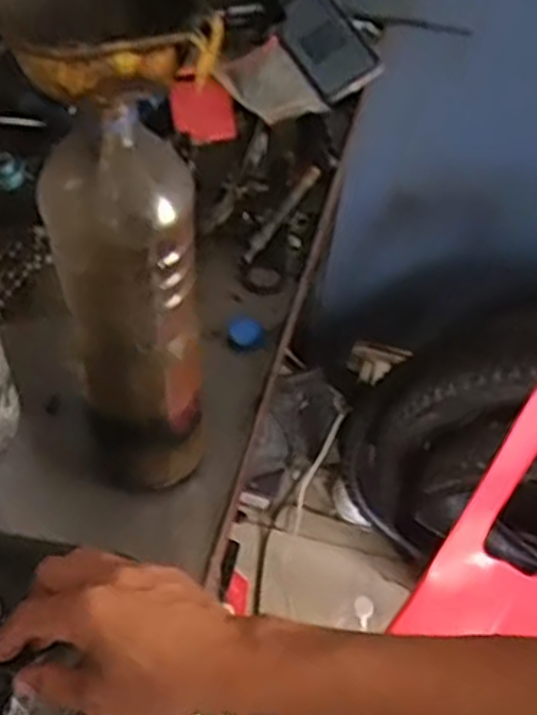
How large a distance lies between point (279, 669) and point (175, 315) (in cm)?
22.8

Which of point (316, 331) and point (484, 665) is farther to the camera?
point (316, 331)

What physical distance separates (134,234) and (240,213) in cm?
37.9

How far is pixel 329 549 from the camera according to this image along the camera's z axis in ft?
5.051

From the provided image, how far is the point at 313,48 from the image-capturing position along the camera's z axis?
38.48 inches

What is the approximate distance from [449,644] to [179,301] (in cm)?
25.6

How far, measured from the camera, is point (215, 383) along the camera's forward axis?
2.283 ft

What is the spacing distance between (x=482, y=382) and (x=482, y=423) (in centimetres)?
6.9

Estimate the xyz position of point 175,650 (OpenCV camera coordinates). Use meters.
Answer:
(-0.048, 0.152, 0.428)

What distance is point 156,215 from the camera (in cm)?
48.7

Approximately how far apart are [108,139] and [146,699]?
0.290 meters

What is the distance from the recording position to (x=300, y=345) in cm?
146.1

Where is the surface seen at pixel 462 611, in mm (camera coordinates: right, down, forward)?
(237, 309, 1021)

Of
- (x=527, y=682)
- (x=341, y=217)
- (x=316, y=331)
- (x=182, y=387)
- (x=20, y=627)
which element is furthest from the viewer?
(x=316, y=331)

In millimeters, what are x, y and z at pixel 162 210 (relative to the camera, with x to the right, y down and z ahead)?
(-59, -79, 487)

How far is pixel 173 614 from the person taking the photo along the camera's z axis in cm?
44.4

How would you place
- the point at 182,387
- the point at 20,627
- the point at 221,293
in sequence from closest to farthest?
the point at 20,627 < the point at 182,387 < the point at 221,293

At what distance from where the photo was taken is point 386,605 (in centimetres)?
148.3

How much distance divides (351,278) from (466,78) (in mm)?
366

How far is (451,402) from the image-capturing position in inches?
46.83

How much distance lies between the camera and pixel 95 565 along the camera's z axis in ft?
1.577

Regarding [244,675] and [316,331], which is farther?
[316,331]

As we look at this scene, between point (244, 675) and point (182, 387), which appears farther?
point (182, 387)
